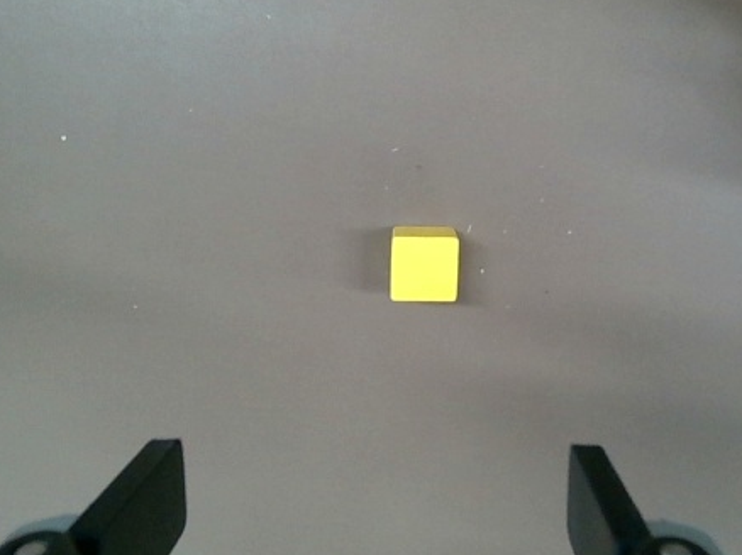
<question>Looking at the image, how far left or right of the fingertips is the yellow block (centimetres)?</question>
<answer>right by 1.3 cm</answer>
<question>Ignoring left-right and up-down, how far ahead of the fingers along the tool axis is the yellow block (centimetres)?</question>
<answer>32.1 cm</answer>
